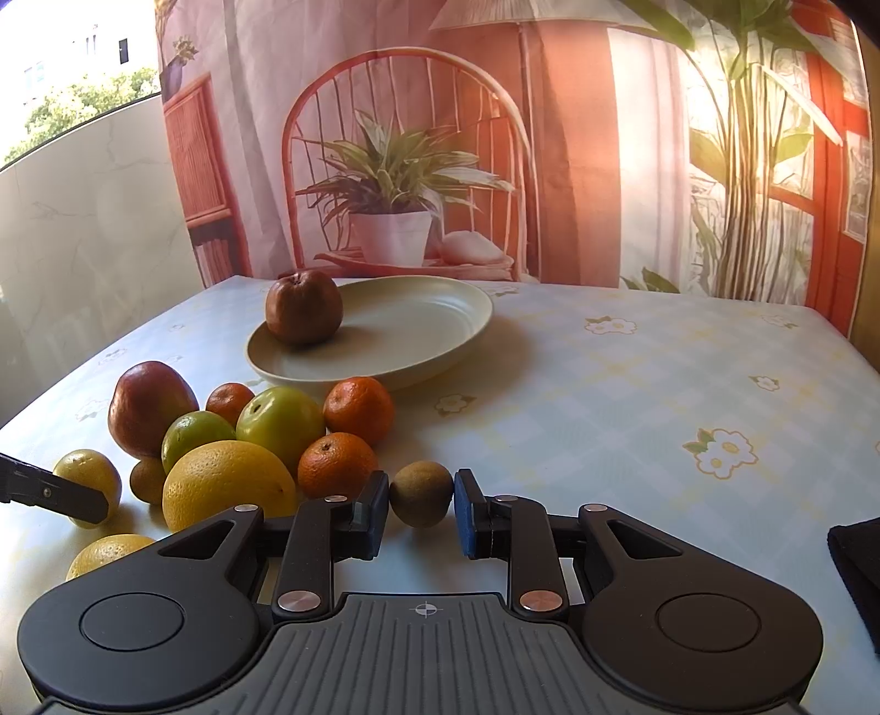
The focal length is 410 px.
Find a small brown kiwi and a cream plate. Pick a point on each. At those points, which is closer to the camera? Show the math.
Small brown kiwi: at (422, 500), depth ~ 13.4 cm
Cream plate: at (418, 325), depth ~ 34.1 cm
Depths: 13.4 < 34.1
Closer to the camera: small brown kiwi
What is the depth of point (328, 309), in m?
0.32
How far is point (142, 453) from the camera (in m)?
0.20
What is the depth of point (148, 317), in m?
0.94
